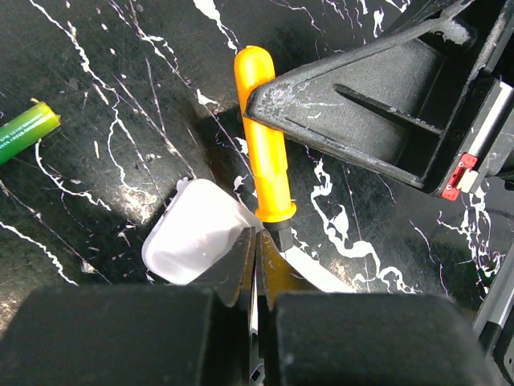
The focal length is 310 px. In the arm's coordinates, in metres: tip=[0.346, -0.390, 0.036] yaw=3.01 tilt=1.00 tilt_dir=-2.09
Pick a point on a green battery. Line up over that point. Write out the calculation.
Green battery: at (20, 133)
Going straight down, the gripper lands at: (231, 232)
Offset right in the image ≈ -0.092 m
Offset up in the image ≈ 0.041 m
Image right, in the arm's axes = (cos(yaw), sin(yaw)) = (cos(3.01), sin(3.01)) = (-0.991, 0.131)
Image up, in the arm's axes = (-sin(yaw), cos(yaw)) = (-0.131, -0.991)
Move = offset right · image right + offset up · image up = -0.092 · (-0.991, 0.131) + 0.041 · (-0.131, -0.991) = (0.086, -0.053) m
Goal = tip + move = (0.346, -0.390) + (0.086, -0.053) = (0.432, -0.443) m
Length of the move = √(0.086² + (-0.053)²) = 0.101 m
Lined up before the move (within 0.02 m)? 0.101 ≥ 0.02, so no
